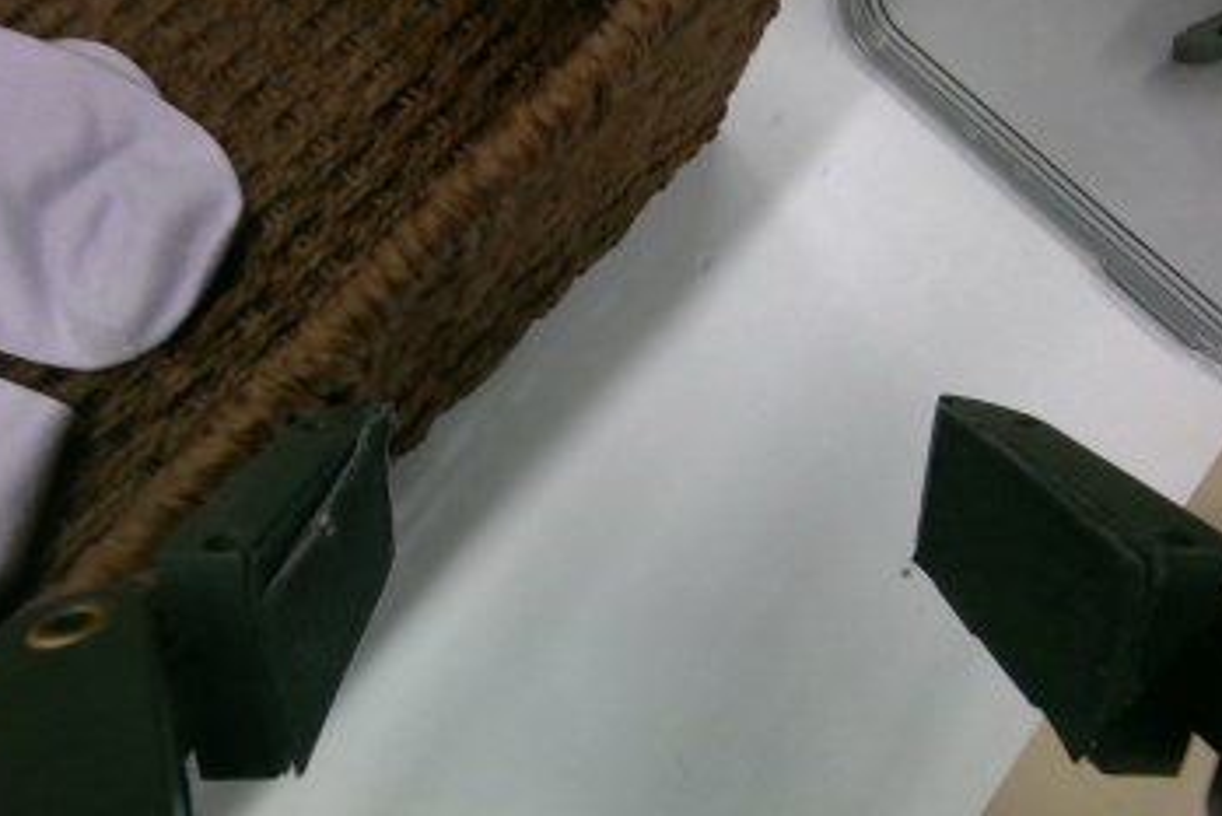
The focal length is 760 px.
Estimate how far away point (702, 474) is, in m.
0.218
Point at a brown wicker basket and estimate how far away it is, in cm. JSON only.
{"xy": [456, 117], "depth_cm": 22.5}
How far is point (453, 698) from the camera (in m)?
0.201
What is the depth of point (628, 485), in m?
0.215
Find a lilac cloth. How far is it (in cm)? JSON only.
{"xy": [40, 194], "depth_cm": 20.2}
